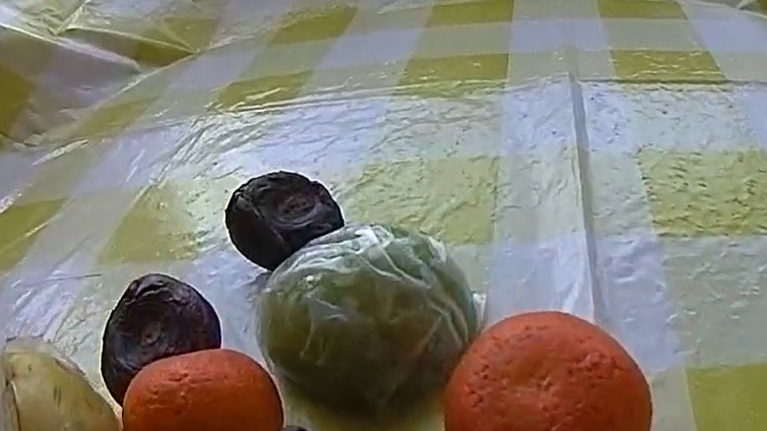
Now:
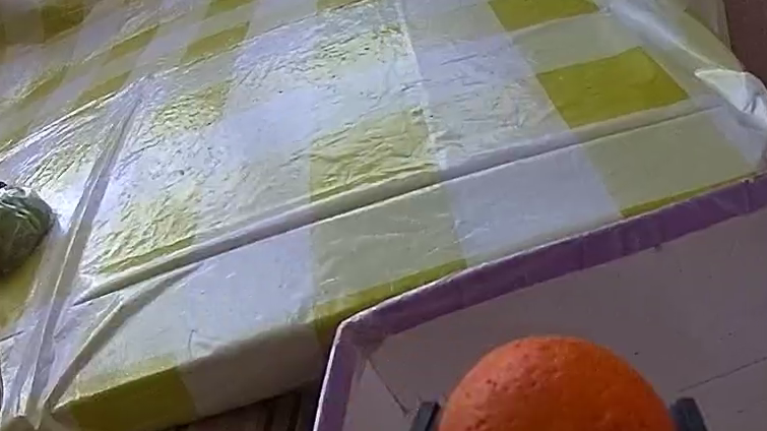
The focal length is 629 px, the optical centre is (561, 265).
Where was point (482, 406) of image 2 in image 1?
moved
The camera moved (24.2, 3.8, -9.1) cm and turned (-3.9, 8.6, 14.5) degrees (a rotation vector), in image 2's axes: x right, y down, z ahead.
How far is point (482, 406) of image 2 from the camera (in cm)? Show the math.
Match in image 1: it moved, so can't triangulate
Depth ≈ 10.0 cm
